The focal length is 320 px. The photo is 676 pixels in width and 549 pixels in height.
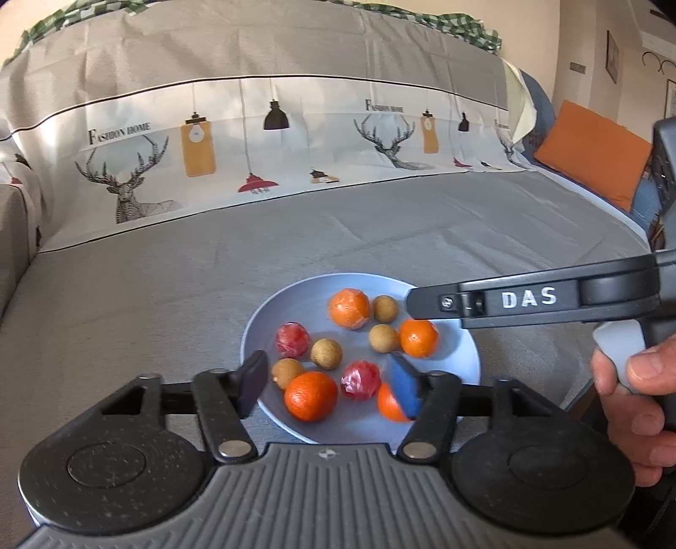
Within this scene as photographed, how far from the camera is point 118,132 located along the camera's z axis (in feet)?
1.454

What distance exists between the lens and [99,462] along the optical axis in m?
0.045

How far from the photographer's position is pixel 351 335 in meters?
0.290

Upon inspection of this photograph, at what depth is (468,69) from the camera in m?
0.794

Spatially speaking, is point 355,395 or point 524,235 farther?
point 524,235

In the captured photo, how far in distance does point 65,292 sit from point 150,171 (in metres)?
0.303

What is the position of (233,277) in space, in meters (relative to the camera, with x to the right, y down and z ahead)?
(-0.112, -0.006, 0.360)

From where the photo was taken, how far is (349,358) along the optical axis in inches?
10.52

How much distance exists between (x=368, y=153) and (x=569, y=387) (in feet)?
2.147

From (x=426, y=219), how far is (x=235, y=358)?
15.40 inches

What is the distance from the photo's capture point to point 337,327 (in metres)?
0.297

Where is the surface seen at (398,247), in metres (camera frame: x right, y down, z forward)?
(0.097, -0.049, 0.435)

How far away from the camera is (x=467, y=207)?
0.574m

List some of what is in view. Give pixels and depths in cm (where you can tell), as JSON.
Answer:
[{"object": "light blue plate", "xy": [271, 304], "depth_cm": 28.7}, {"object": "red wrapped fruit", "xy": [361, 380], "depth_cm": 22.1}, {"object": "deer-and-lamp printed band", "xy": [296, 139]}, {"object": "orange cushion", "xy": [592, 156]}]

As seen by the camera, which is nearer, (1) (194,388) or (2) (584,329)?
(1) (194,388)

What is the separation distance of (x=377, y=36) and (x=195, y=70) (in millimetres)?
464

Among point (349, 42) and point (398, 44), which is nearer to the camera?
point (349, 42)

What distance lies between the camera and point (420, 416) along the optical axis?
0.074m
